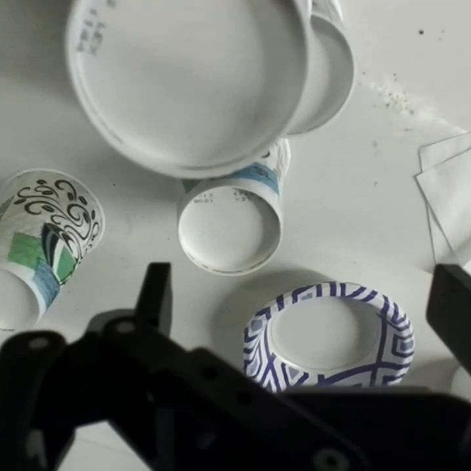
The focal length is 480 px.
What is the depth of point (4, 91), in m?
0.346
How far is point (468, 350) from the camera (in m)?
0.137
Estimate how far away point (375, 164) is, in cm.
36.5
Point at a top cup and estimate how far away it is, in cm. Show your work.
Pixel: (188, 67)
Endpoints: (75, 89), (303, 89)
Span in pixels = 303 - 75 = 228 px
True span: about 5.8 cm
Distance from the camera = focal length * true span / span in pixels = 480 * 5.8 / 228 = 12.2 cm
